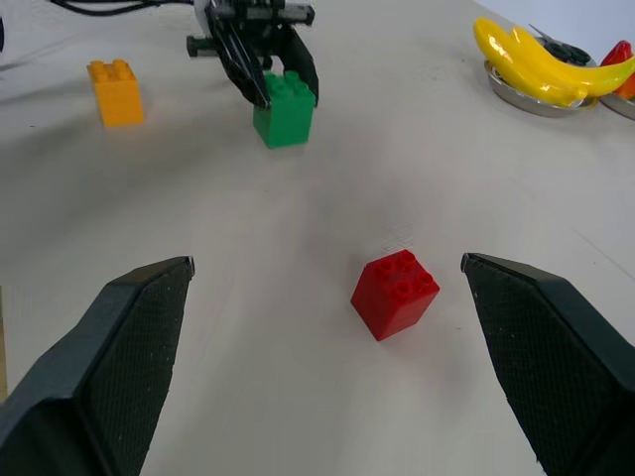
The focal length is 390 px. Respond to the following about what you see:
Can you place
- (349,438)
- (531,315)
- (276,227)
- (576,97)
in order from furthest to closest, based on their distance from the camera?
(576,97), (276,227), (349,438), (531,315)

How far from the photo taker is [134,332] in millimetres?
68

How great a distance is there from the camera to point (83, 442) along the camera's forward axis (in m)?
0.057

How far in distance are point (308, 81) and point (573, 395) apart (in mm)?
294

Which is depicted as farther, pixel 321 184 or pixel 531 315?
pixel 321 184

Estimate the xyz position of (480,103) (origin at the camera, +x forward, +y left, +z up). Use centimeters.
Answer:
(47.1, -20.6, 16.2)

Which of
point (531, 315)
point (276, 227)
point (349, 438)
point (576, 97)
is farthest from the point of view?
point (576, 97)

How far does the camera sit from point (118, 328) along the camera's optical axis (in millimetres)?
64

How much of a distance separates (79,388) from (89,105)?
348 mm

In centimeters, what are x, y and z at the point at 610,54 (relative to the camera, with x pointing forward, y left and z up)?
(51.3, -39.9, 24.3)

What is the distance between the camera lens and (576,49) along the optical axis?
58.1 centimetres

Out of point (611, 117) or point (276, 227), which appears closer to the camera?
point (276, 227)

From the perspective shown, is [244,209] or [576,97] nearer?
[244,209]

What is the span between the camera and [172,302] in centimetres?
8.9

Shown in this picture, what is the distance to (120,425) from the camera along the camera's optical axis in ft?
0.208

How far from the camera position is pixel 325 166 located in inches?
13.10

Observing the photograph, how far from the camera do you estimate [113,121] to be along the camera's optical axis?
0.316 m

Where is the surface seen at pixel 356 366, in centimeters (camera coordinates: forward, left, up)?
(21.7, -2.6, -7.2)

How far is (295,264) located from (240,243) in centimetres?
3.9

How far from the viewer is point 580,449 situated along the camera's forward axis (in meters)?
0.061

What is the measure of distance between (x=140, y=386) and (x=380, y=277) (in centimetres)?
15.6

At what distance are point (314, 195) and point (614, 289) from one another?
9.34 inches

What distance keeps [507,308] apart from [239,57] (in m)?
0.257
